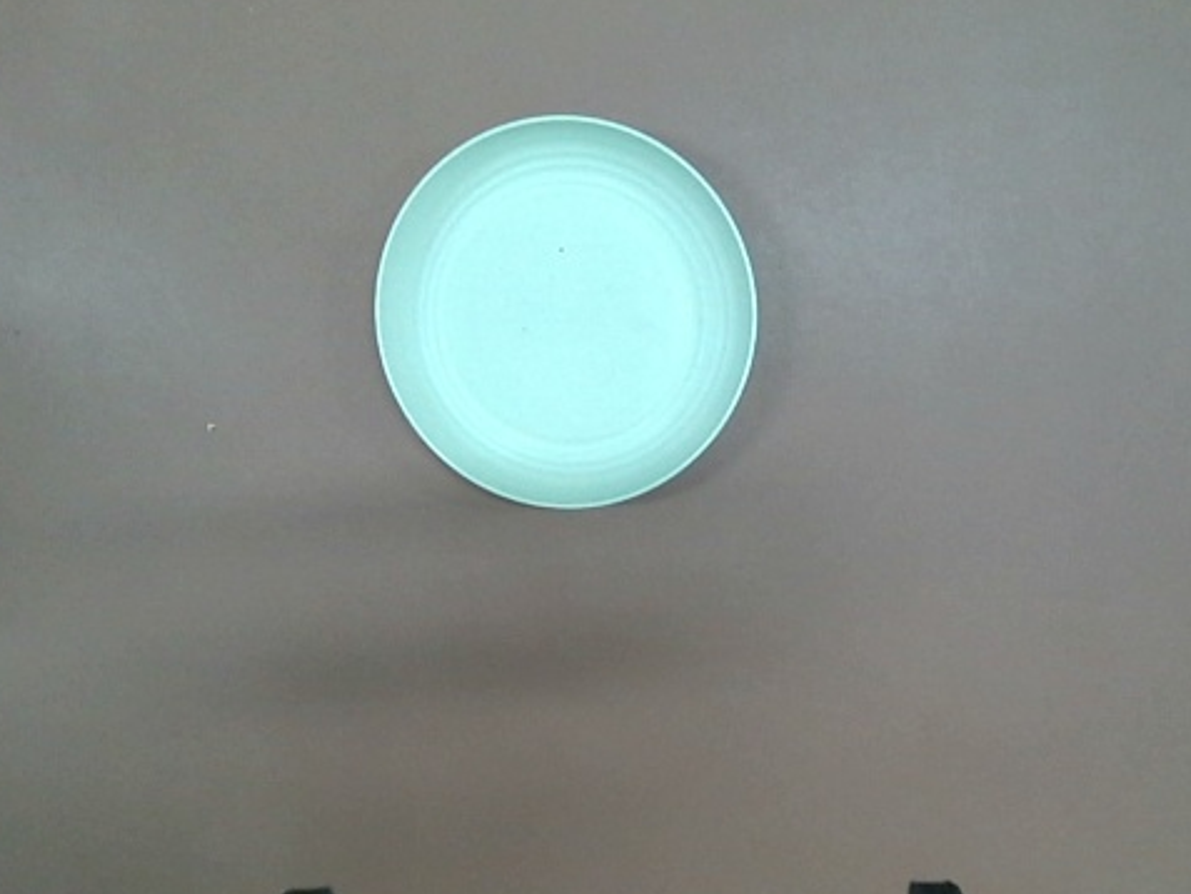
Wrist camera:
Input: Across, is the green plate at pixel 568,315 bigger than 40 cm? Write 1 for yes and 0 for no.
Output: 0
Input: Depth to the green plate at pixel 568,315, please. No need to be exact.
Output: 58 cm.
